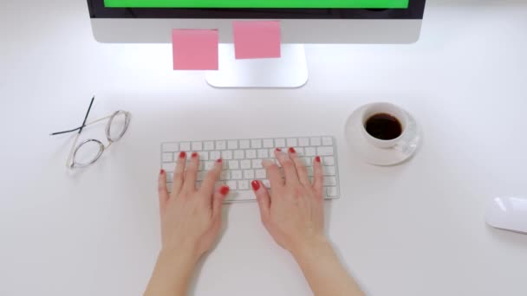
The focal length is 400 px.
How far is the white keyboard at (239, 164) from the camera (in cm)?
69.7
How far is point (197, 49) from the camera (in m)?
0.66
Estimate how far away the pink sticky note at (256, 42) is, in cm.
64.9
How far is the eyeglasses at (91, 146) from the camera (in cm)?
71.8
